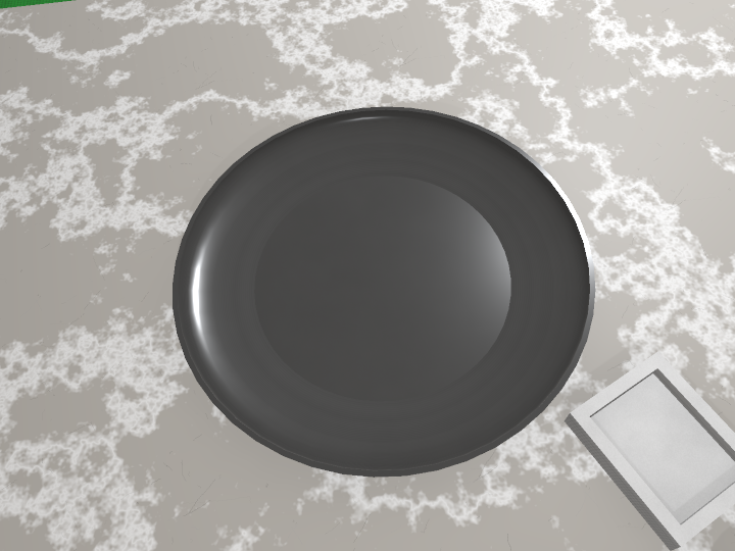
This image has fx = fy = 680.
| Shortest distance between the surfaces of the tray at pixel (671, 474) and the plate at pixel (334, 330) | 11 mm |
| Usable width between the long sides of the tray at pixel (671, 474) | 50 mm |
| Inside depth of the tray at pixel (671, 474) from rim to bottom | 8 mm |
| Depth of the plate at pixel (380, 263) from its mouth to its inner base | 18 mm |
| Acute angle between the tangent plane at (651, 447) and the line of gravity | 90 deg |
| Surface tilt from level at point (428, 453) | 25 deg |
